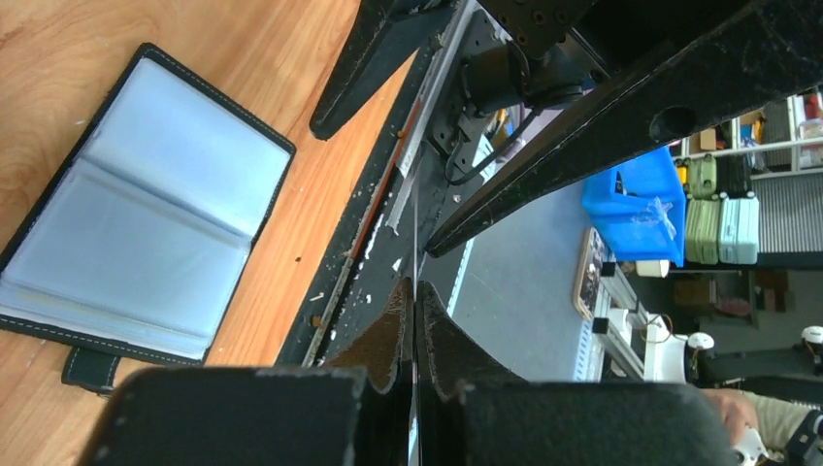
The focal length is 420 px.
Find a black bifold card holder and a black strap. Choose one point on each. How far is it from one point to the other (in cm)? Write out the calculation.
Black bifold card holder: pixel (124, 257), depth: about 20.9 cm
Black strap: pixel (89, 368), depth: about 20.2 cm
Difference in the image plane: about 5.5 cm
Depth difference = 20.9 - 20.2 = 0.7 cm
Total distance = sqrt(difference in the image plane^2 + depth difference^2) = sqrt(5.5^2 + 0.7^2) = 5.5 cm
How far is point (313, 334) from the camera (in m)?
0.31
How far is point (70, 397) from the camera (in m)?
0.20
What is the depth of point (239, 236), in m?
0.25
